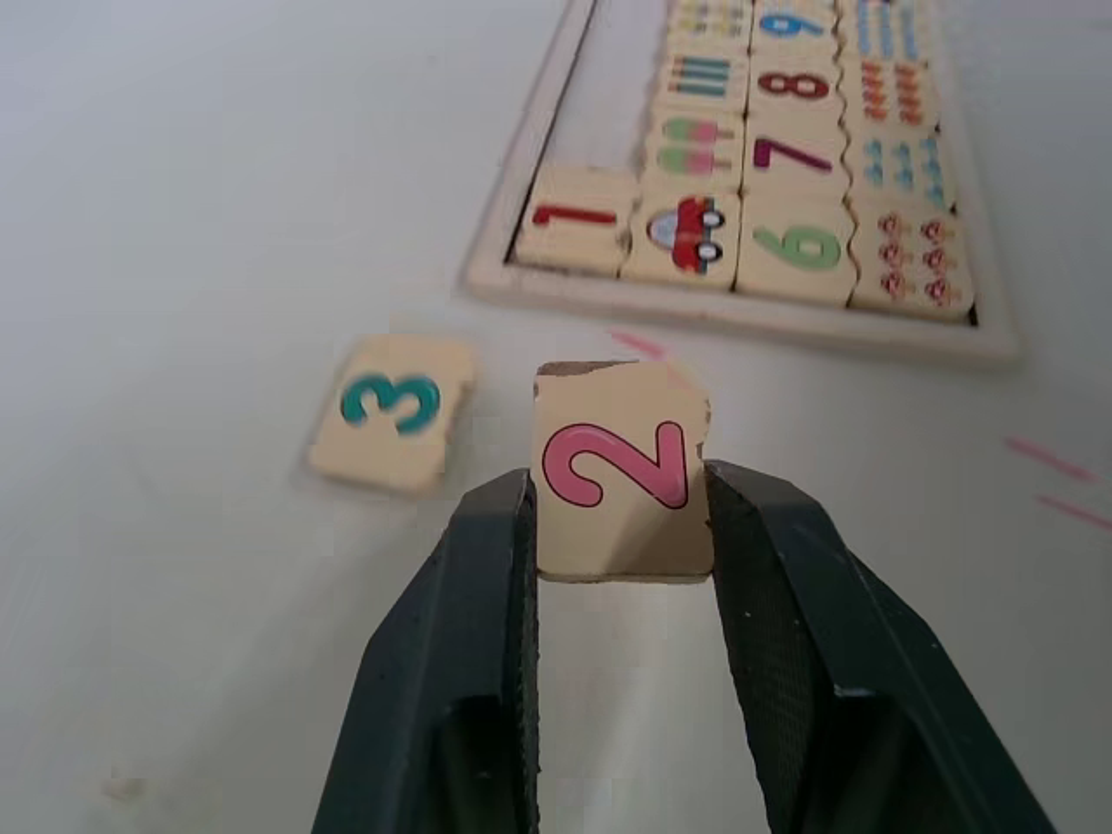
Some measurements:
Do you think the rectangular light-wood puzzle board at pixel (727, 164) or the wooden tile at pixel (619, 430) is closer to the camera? the wooden tile
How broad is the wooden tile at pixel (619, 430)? roughly 2.4 cm
